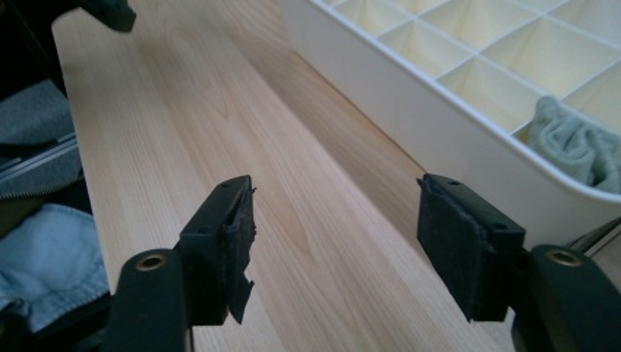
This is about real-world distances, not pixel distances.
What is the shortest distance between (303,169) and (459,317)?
5.24 inches

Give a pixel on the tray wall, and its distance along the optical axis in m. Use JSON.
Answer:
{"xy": [409, 116], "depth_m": 0.192}

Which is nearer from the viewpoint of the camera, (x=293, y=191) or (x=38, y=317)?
(x=293, y=191)

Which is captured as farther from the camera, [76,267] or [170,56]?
[170,56]

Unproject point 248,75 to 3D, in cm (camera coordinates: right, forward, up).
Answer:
(-5.8, 30.0, 9.6)

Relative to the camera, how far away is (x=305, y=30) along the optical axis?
25.2 centimetres

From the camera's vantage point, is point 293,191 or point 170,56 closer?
point 293,191

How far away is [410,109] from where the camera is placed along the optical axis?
7.28 inches

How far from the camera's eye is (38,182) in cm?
106.1

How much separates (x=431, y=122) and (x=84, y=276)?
31.3 cm

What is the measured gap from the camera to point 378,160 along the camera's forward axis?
0.752 ft

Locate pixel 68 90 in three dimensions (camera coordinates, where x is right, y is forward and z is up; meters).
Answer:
(-0.249, 0.326, 0.089)

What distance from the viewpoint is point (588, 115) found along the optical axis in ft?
0.731

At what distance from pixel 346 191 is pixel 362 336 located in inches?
3.56

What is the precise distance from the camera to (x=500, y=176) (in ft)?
0.496

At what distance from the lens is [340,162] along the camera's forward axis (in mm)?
233

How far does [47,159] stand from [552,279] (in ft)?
4.696

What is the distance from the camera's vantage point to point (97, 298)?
271mm
